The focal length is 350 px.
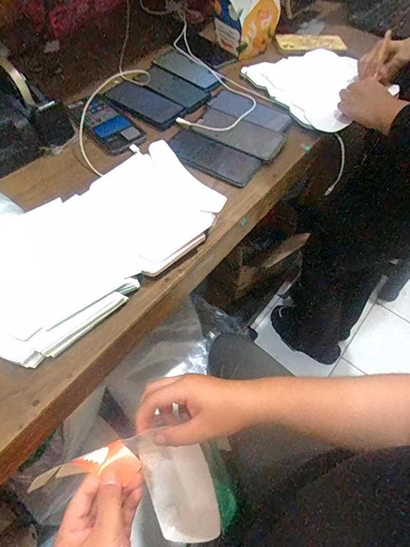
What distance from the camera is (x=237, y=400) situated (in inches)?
13.91

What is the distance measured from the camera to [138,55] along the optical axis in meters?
0.768

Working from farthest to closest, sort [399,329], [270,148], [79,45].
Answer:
[399,329]
[79,45]
[270,148]

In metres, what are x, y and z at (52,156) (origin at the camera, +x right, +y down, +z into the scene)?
(-0.252, -0.194, 0.578)

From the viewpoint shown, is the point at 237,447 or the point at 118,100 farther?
the point at 118,100

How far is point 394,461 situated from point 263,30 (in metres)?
0.824

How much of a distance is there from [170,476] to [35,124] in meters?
0.571

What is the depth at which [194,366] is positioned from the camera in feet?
2.718

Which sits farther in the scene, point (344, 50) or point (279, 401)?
point (344, 50)

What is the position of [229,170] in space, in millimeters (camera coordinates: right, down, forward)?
(40, -168, 568)

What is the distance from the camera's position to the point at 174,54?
0.767 meters

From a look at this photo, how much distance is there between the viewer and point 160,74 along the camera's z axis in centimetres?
70.2

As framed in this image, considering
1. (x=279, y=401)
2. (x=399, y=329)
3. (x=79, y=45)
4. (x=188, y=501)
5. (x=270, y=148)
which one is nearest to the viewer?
(x=279, y=401)

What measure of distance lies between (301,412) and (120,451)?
18.4 cm

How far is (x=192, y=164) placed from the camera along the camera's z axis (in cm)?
57.8

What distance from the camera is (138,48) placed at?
765 mm

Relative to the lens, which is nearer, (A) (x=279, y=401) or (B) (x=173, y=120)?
(A) (x=279, y=401)

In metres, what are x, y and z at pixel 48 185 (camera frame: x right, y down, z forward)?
(-0.250, -0.141, 0.556)

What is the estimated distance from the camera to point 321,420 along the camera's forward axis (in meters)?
0.356

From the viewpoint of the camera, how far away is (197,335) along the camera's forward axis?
862 millimetres

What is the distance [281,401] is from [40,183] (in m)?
0.481

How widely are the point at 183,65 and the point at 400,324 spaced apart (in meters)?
1.091

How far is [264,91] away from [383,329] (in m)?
0.937
